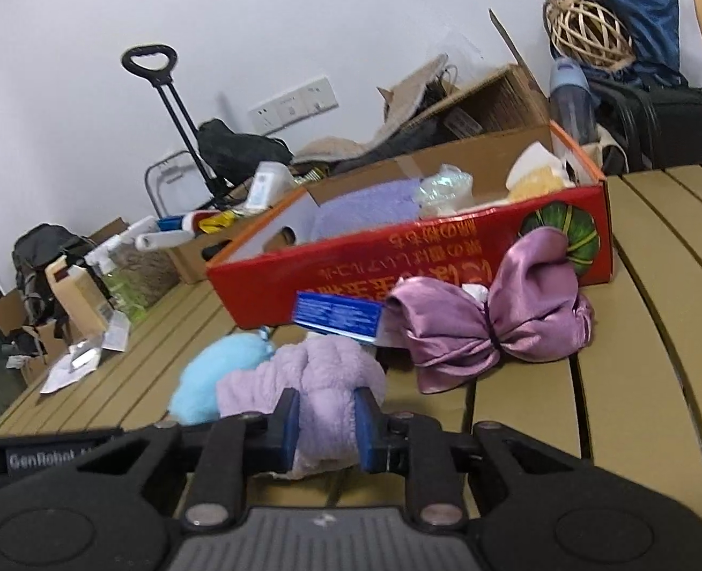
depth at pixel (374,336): 218 millimetres
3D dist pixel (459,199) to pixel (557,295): 180 millimetres
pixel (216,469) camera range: 69 millimetres
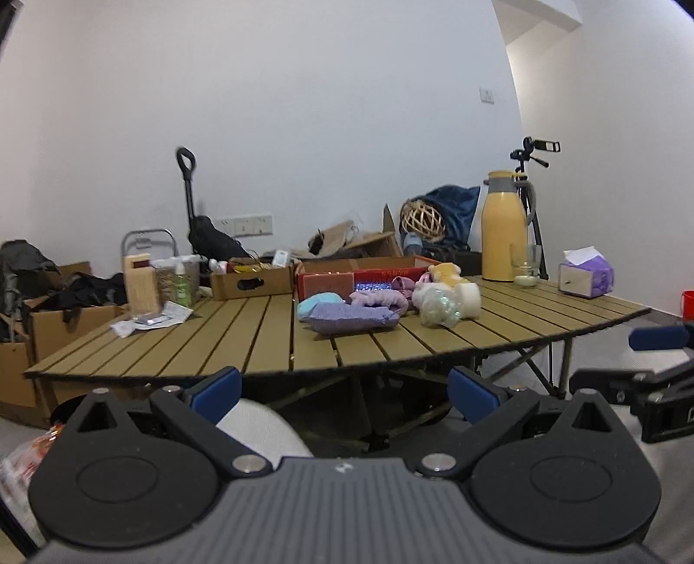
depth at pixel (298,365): 389 millimetres
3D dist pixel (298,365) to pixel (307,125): 1270 millimetres
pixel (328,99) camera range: 1322 millimetres
